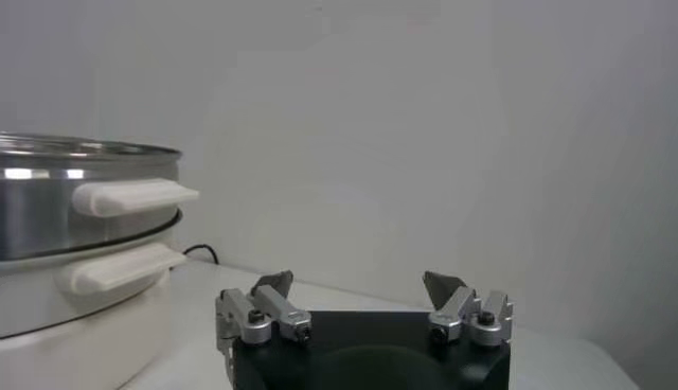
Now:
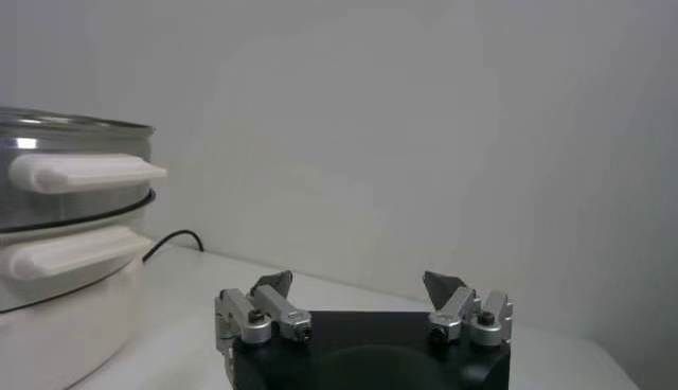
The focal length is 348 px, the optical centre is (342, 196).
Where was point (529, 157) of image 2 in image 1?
[525, 169]
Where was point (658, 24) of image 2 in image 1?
[638, 47]
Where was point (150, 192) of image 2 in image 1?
[178, 211]
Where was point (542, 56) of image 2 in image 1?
[535, 76]
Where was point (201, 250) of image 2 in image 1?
[217, 263]
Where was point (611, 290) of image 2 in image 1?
[608, 293]
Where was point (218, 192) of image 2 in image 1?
[232, 207]
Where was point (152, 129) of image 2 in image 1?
[180, 154]
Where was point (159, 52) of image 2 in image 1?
[174, 76]
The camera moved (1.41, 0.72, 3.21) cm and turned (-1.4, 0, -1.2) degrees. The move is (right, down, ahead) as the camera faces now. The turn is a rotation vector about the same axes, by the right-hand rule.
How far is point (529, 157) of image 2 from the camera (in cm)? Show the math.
Match in image 1: (525, 169)
Lens distortion: small
Corrected for the turn = (525, 169) rotated by (1.4, 0, 1.2) degrees = (526, 164)
Shift in y = 164 - 157 = 7 px, too small to triangulate
Depth ≈ 47.1 cm
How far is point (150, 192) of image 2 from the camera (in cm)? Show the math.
Match in image 1: (178, 211)
Lens distortion: small
Corrected for the turn = (178, 211) rotated by (1.4, 0, 1.2) degrees = (178, 199)
Shift in x = 178 - 150 = 28 px
Pixels from centre = 178 - 342 = -164 px
Depth = (focal length × move right - pixels from centre × move ahead) / shift = (348 × 1.41 - (-164) × 3.21) / 28 = (490.68 - (-526.44)) / 28 = 1017.12 / 28 = 36.3 cm
